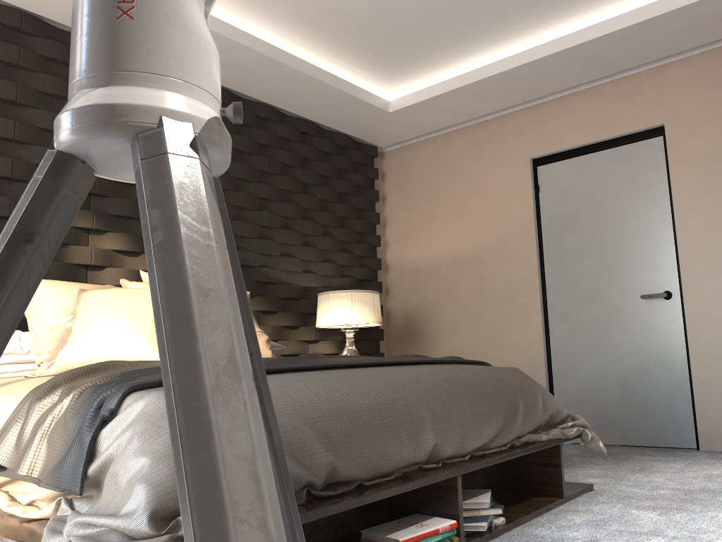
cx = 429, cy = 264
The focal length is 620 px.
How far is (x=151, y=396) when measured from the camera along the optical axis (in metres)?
1.45

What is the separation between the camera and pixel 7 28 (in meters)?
3.17

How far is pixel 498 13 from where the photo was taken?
3.78 meters

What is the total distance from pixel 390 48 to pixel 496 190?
1.36m

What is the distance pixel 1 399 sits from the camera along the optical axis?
6.45 feet

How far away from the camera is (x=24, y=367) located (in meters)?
2.61

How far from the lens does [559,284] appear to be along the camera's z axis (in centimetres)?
450

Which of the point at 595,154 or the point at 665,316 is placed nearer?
the point at 665,316

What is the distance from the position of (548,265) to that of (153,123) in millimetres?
4352

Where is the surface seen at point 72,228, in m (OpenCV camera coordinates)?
(-1.89, -0.19, 3.30)

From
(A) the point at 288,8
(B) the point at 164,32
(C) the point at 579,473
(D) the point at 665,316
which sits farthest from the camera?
(D) the point at 665,316

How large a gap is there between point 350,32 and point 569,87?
5.24 ft

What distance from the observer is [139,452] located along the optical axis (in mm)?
1319

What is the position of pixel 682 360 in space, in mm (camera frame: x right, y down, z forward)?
(1607, 611, 3942)

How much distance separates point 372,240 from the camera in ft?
17.3

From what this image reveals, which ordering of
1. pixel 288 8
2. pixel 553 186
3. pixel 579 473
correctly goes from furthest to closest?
pixel 553 186, pixel 288 8, pixel 579 473

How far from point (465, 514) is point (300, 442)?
79 centimetres

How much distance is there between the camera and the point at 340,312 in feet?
13.5

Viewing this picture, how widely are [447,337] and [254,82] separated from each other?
238cm

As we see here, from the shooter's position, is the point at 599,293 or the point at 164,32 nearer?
the point at 164,32

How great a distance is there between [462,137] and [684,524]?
3562mm

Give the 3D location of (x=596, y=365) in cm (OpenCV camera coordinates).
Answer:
(115, 70, 428)

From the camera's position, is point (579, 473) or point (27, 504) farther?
point (579, 473)
